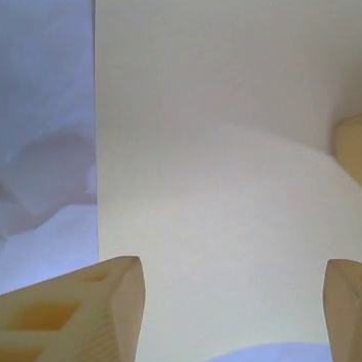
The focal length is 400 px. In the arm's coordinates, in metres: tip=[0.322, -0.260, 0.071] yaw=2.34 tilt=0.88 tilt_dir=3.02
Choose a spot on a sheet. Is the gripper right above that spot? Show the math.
Sheet: pixel (248, 67)
Spot straight below the gripper: (116, 238)
Gap right in the picture ≈ 0.059 m
Gap up in the picture ≈ 0.067 m
Picture right, in the arm's axes = (cos(yaw), sin(yaw)) = (cos(2.34), sin(2.34)) = (-0.696, 0.718)
Picture up, in the arm's axes = (-sin(yaw), cos(yaw)) = (-0.718, -0.696)
Move = gap right × picture right + gap up × picture up = 0.059 × (-0.696, 0.718) + 0.067 × (-0.718, -0.696) = (-0.089, -0.004) m
New position = tip + move = (0.322, -0.260) + (-0.089, -0.004) = (0.233, -0.264) m
Distance to move = √((-0.089)² + (-0.004)²) = 0.089 m
Lined up (within 0.02 m)? 0.089 ≥ 0.02, so no
